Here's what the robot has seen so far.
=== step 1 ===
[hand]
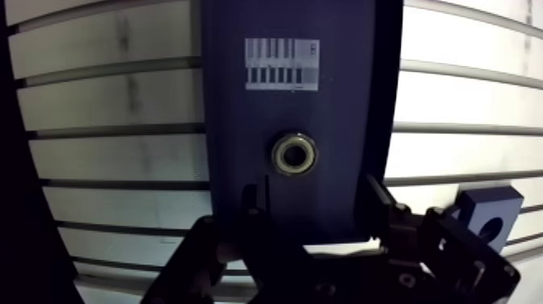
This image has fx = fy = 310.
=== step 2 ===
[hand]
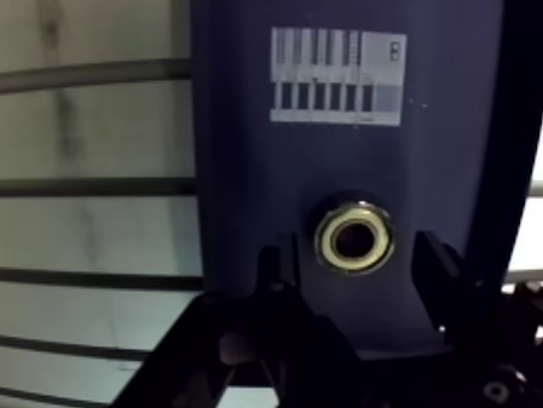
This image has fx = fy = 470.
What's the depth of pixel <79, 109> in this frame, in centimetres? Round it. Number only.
18
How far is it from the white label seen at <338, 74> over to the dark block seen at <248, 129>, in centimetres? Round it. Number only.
4
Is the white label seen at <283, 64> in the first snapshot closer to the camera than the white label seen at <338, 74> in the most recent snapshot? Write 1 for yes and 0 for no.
0
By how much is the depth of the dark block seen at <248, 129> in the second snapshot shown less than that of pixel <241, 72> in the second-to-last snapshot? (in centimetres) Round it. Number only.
3
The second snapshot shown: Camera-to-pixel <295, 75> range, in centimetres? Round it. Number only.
17
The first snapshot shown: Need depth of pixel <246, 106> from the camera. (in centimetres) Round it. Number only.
22
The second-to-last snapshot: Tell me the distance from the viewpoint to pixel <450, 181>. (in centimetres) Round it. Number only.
25
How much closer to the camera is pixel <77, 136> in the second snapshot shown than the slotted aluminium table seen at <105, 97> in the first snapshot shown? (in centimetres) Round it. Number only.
4
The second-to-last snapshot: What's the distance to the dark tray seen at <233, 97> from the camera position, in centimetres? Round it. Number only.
21
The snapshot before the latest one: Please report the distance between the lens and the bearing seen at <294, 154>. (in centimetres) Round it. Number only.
23
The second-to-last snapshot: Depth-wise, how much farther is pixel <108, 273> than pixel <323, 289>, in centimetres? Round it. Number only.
22
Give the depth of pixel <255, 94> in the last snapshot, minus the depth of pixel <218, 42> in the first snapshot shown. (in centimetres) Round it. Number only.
-3
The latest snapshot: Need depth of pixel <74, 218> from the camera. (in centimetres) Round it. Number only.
20
